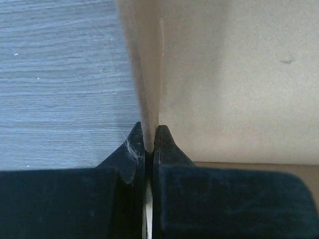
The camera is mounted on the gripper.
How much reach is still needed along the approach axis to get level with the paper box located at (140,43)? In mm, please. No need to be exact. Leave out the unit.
37
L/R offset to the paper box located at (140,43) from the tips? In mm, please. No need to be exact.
left: 5
